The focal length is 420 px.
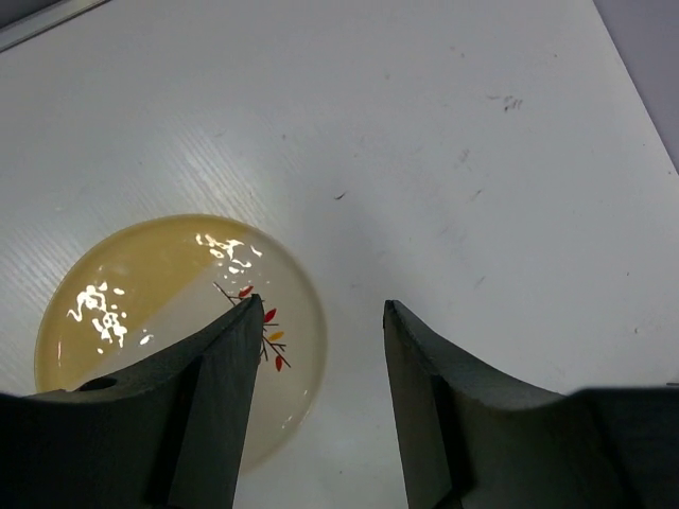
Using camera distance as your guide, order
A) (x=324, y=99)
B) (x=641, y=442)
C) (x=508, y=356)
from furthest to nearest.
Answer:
(x=508, y=356)
(x=324, y=99)
(x=641, y=442)

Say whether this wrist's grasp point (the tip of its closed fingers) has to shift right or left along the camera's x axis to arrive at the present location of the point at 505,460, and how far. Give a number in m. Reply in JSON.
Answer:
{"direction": "right", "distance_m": 0.027}

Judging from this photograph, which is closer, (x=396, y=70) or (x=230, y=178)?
(x=230, y=178)

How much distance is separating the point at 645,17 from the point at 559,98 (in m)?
0.121

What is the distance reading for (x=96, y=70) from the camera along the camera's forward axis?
0.304 metres

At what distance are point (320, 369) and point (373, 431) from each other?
7.9 cm

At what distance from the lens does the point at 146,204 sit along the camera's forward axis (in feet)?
1.029

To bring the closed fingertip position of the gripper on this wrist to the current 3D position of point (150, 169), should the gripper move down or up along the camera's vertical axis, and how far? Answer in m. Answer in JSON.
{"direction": "up", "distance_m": 0.085}

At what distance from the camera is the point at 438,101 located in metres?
0.399

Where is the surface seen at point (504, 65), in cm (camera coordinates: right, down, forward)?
(17.2, -19.9, 42.5)

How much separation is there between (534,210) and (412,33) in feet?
0.712

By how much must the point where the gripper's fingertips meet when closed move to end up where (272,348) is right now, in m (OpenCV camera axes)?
(-0.047, 0.056, 0.186)

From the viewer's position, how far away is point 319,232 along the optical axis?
358 millimetres

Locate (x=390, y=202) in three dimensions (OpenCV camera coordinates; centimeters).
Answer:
(4.9, -5.1, 38.1)

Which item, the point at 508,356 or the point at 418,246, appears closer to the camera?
the point at 418,246

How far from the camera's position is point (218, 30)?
13.08 inches

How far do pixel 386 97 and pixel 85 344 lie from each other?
1.048 feet

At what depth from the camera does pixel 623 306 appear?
1.562ft

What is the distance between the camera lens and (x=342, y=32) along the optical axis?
14.48 inches

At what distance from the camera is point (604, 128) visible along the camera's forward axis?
1.538 feet

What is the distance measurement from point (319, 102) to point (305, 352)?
214 millimetres

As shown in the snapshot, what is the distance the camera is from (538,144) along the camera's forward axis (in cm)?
43.8

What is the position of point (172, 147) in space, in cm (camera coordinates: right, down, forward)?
(-12.8, -8.5, 32.0)

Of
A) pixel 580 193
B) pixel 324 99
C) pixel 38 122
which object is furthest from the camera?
pixel 580 193

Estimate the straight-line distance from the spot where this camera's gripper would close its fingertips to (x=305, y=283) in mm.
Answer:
196

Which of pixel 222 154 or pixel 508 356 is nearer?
pixel 222 154

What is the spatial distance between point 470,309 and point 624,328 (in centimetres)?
21.6
